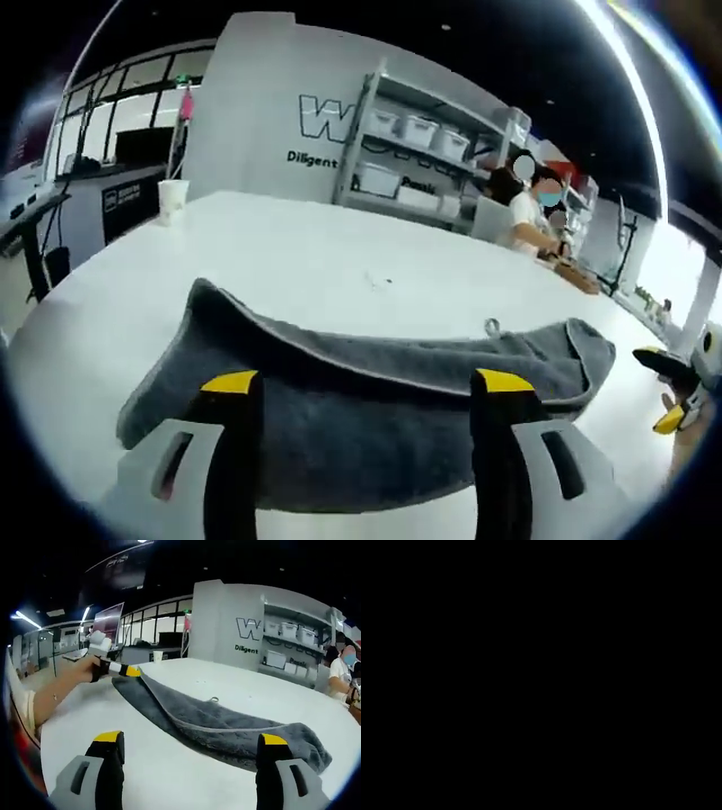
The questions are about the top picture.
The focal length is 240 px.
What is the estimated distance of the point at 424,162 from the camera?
2572mm

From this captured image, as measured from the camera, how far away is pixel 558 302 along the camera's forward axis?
20.58 inches

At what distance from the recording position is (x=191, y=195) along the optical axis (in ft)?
6.171

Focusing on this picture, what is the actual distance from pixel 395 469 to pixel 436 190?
2998mm

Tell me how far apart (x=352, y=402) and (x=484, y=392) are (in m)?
0.092

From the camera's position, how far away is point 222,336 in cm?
15.2

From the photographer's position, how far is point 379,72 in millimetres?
1486

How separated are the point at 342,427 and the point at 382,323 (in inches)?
5.68

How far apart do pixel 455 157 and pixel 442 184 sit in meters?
0.749

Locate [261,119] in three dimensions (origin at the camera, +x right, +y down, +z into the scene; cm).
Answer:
(-104.3, -150.8, 186.1)

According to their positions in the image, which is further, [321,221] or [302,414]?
[321,221]

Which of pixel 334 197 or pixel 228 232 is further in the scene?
pixel 334 197

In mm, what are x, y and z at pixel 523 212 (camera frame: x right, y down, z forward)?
(979, -354, 1222)

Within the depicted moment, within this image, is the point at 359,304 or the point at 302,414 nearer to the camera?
the point at 302,414

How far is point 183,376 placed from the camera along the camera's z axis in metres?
0.118

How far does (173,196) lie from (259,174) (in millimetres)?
2103

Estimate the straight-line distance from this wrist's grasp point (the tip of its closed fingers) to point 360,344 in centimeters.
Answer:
7.1

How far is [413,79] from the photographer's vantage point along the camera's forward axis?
2043mm

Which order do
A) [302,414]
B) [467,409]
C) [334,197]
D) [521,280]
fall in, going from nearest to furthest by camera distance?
[302,414], [467,409], [521,280], [334,197]

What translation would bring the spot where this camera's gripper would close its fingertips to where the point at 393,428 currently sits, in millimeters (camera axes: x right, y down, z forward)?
(21, 54, 8)

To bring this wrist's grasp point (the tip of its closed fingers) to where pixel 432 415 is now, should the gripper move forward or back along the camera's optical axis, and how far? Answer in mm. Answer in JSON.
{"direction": "forward", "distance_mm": 22}

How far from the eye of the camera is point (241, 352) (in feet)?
0.493

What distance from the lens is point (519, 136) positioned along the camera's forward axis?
2074 mm

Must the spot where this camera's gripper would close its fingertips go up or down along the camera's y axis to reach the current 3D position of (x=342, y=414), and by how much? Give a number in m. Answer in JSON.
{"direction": "down", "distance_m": 0.044}

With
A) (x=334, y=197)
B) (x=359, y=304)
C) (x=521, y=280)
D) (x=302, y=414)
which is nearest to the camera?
(x=302, y=414)

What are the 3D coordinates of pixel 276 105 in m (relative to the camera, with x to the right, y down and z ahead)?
(-0.907, -1.660, 1.857)

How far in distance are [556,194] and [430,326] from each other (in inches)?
64.09
